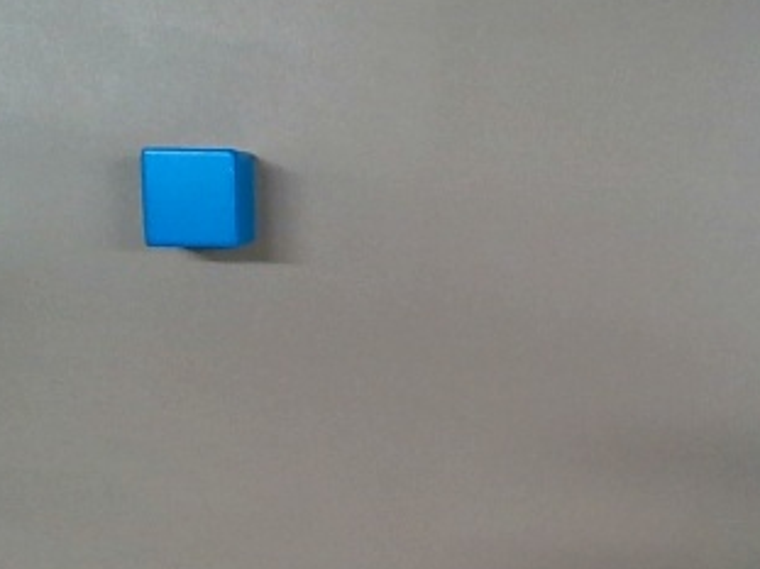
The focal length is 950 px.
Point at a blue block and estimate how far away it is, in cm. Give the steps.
Position in the image: (199, 189)
Endpoints: (199, 150), (199, 247)
Size in pixels = 247 - 150 = 97 px
Physical size: about 4.9 cm
Distance from the camera = focal length * physical size / size in pixels = 950 * 4.9 / 97 = 48.0 cm
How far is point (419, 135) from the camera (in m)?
0.522
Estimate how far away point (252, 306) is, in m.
0.543
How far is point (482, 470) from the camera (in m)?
0.566
